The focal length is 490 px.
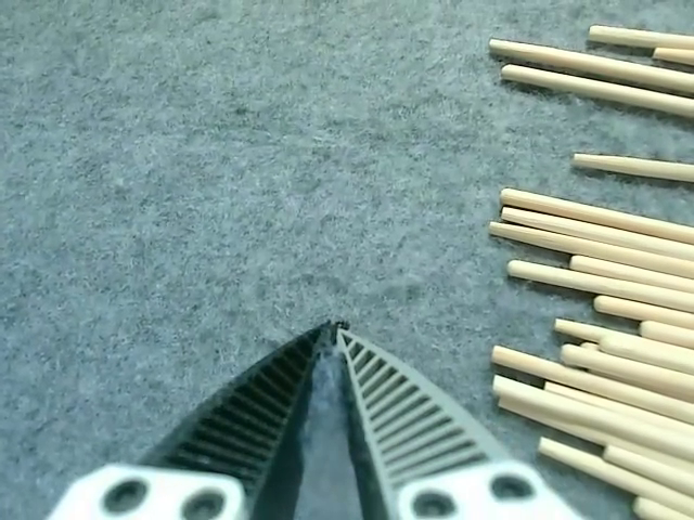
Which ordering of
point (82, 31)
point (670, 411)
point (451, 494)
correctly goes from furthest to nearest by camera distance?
point (82, 31)
point (670, 411)
point (451, 494)

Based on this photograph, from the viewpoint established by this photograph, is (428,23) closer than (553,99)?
No

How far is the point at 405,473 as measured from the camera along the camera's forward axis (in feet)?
0.276

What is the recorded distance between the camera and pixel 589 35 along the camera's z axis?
18.8 centimetres

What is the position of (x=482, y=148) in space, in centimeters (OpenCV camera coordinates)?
(5.1, -4.1, 18.3)

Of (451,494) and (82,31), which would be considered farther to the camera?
(82,31)

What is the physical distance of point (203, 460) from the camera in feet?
0.277

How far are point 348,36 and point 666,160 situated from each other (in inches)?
5.32

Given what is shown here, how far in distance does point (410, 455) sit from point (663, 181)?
136 mm

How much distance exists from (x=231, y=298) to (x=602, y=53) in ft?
0.552

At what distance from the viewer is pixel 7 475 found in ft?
0.580

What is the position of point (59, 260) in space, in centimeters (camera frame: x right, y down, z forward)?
(-12.0, 0.1, 20.6)

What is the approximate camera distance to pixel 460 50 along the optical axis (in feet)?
0.658

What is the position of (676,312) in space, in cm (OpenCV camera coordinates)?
(10.0, 1.6, 14.8)

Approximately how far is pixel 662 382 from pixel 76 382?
0.197 m

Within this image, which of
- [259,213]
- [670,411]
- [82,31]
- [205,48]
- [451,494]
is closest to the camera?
[451,494]

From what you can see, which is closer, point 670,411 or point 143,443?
point 670,411

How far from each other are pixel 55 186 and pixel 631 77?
24.0 cm

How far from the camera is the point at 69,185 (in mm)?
220

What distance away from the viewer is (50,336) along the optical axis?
0.636 ft

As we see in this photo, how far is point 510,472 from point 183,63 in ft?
0.735

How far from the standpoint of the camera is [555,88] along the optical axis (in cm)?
18.5

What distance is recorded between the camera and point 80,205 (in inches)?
8.43
